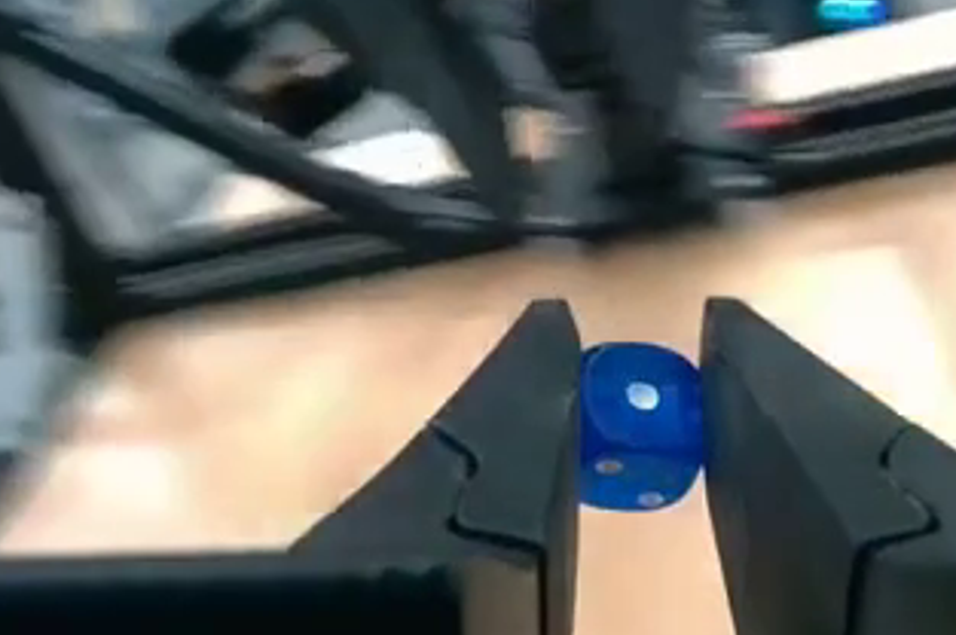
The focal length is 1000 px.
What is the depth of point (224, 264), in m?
0.63
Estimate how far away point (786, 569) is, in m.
0.08
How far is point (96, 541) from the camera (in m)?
0.47
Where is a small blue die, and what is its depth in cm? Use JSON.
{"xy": [639, 435], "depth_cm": 9.7}
